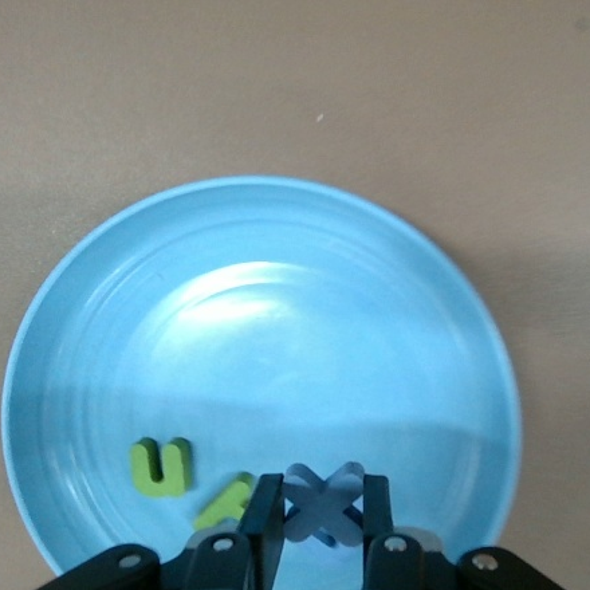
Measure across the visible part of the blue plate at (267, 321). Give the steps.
Actual span ≈ 18.9 cm
Edge pixels: (6, 380), (507, 360)
Span in the image = sqrt((507 - 6)^2 + (380 - 360)^2) = 501 px
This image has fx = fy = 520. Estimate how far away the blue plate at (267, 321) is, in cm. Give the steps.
Distance = focal length * actual span / span in the image = 520 * 18.9 / 501 = 19.6 cm
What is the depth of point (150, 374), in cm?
21.5
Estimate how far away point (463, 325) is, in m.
0.20
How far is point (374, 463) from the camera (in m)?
0.22
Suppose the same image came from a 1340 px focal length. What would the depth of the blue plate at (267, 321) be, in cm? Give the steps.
Distance = focal length * actual span / span in the image = 1340 * 18.9 / 501 = 50.6 cm
